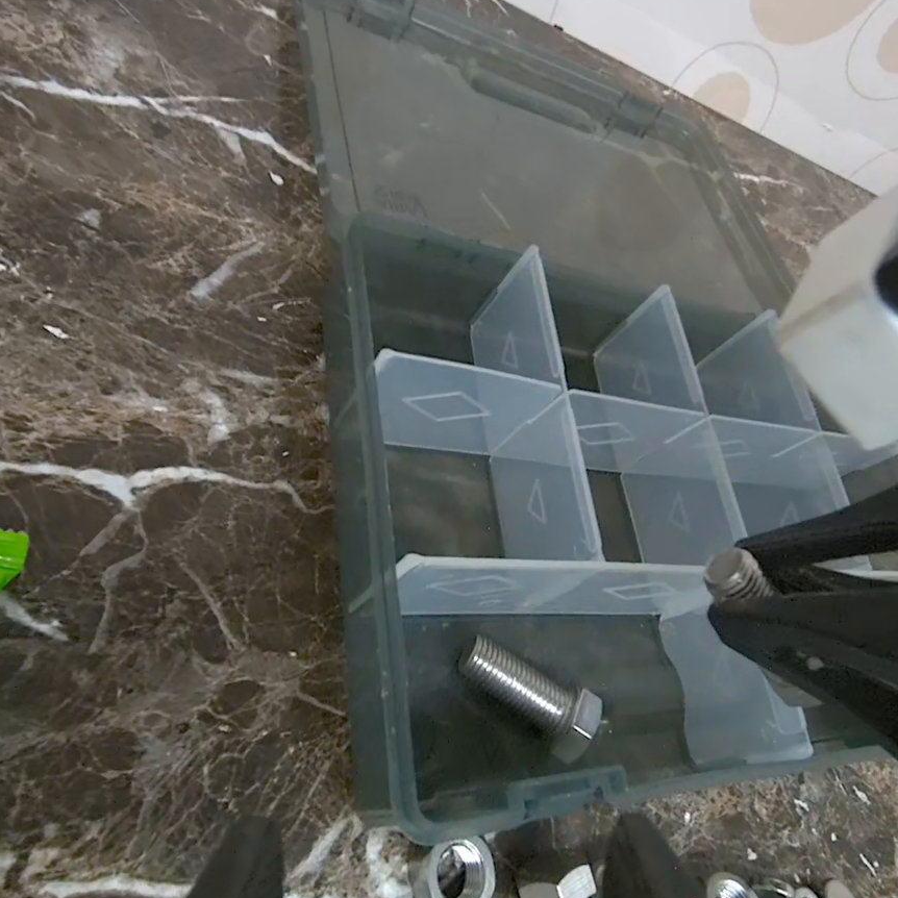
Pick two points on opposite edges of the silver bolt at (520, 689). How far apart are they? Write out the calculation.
True size ≈ 5.0 cm
Edge pixels: (466, 653), (593, 738)
Size in pixels = √((593 − 466)² + (738 − 653)²) = 153 px
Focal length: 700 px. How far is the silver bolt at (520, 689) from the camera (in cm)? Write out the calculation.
Distance from the camera = focal length × true size / size in pixels = 700 × 5.0 / 153 = 22.9 cm
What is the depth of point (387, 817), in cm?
18.7
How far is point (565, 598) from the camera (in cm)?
26.1
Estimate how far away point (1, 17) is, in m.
0.282
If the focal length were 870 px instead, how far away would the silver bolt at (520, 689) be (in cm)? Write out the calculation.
Distance from the camera = focal length × true size / size in pixels = 870 × 5.0 / 153 = 28.4 cm
